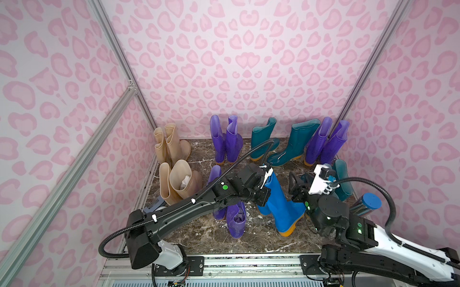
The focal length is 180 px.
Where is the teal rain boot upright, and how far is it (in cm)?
(302, 132), 91.2 cm
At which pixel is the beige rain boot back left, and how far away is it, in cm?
(158, 132), 90.1 cm
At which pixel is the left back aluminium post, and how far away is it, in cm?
(147, 125), 113.4 cm
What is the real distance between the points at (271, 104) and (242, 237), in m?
0.751
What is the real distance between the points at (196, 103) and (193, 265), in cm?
83.5
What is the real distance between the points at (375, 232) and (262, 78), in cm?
81.3
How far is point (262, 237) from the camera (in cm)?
82.6
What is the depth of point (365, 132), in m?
0.963
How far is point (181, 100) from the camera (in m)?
1.051
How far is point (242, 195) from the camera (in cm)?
55.7
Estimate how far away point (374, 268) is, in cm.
55.3
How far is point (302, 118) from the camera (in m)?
1.159
